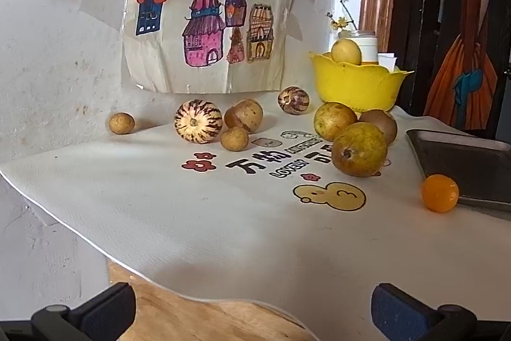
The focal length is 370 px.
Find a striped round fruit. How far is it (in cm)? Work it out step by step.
Position in the image: (198, 119)
Edge pixels: (175, 115), (222, 127)
Apparent span = sqrt((222 - 175)^2 + (127 - 115)^2) = 49 px
Physical span: about 5.3 cm
Distance = focal length * physical span / apparent span = 370 * 5.3 / 49 = 40.0 cm
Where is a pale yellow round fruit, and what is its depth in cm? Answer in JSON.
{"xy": [331, 117], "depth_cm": 45.3}
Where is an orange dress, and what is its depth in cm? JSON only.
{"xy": [467, 56], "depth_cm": 108.3}
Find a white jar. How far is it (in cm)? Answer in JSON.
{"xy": [364, 38], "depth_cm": 64.3}
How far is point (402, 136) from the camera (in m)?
0.568
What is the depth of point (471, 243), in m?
0.253
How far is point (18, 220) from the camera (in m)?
0.324
